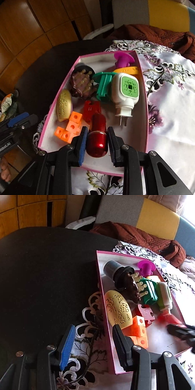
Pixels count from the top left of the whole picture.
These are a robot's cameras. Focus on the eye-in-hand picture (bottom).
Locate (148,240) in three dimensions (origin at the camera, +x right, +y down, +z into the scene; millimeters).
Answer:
(377, -390, 673)

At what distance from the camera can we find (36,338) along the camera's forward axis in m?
0.148

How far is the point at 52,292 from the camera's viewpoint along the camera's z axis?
21.4 centimetres

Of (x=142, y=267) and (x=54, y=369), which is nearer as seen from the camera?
(x=54, y=369)

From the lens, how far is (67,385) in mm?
114

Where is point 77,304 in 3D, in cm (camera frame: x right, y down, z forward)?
(-3.9, 2.4, 20.6)

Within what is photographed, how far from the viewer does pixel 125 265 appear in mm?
321

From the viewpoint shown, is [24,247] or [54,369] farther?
[24,247]

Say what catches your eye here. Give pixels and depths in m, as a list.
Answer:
- brown jacket (139,235): 0.686 m
- dark round table (34,272): 0.245 m
- black cup (113,268): 0.229 m

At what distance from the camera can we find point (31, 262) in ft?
0.887

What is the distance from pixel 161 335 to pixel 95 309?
0.495ft

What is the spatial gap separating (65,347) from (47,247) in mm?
361

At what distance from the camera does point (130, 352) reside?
0.071m

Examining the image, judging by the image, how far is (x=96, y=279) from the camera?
0.261 m

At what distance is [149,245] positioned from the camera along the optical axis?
2.027 feet

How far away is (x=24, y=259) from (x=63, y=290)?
0.196 meters

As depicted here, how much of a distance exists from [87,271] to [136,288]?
14.1 centimetres

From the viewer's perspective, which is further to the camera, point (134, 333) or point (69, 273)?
point (69, 273)
